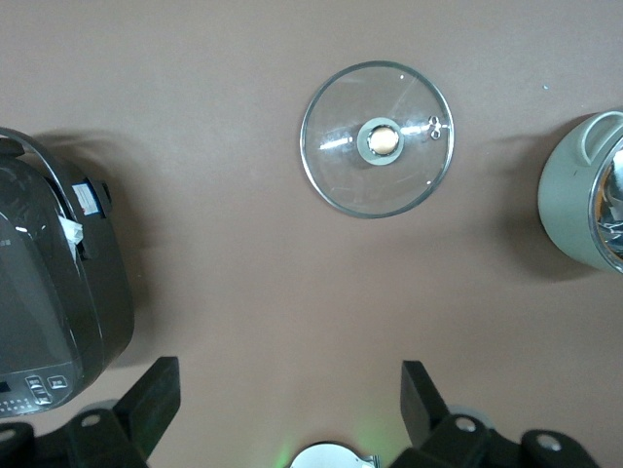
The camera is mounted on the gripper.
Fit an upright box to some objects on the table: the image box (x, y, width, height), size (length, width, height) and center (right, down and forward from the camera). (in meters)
glass pot lid: [300, 61, 154, 157], [0.234, 0.232, 0.056], [0.104, -0.140, 0.569] m

